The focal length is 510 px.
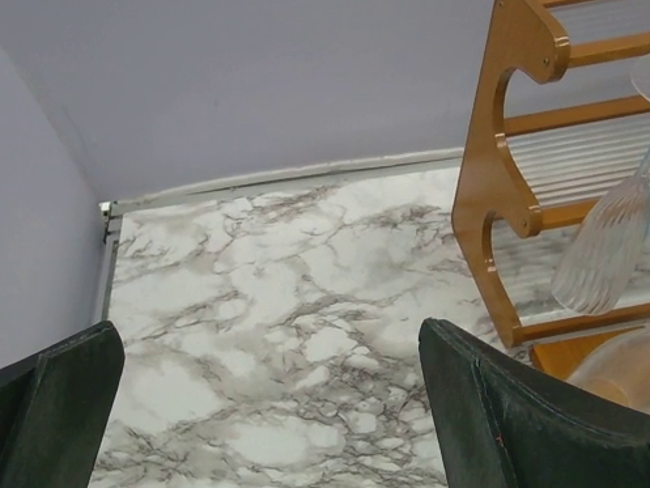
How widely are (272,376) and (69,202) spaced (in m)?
0.36

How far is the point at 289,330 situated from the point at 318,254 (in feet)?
0.37

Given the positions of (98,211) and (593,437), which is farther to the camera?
(98,211)

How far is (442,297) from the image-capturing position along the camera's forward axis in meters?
0.60

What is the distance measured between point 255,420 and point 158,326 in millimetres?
172

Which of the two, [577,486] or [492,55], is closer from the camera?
[577,486]

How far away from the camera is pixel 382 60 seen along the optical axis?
0.65 metres

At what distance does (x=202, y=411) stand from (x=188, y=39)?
1.375 ft

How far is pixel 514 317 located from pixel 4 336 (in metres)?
0.52

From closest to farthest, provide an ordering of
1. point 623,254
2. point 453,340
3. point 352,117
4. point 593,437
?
1. point 593,437
2. point 453,340
3. point 623,254
4. point 352,117

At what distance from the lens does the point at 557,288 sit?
0.45 m

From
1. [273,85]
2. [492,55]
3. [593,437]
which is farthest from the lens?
[273,85]

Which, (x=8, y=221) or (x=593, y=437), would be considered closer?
(x=593, y=437)

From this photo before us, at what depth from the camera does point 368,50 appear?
24.93 inches

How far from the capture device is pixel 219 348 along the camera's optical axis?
57.7cm

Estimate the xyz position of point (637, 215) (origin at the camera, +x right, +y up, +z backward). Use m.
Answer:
(0.219, 0.020, -0.371)

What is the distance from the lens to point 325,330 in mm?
585

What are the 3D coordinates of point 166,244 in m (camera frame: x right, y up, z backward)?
(-0.214, 0.000, -0.682)

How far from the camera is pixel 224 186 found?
747 millimetres

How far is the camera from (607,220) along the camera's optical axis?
381mm

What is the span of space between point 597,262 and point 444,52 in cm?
35.4

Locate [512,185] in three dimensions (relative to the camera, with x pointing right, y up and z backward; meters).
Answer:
(0.169, 0.053, -0.478)

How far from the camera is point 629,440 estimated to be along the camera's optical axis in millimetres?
63
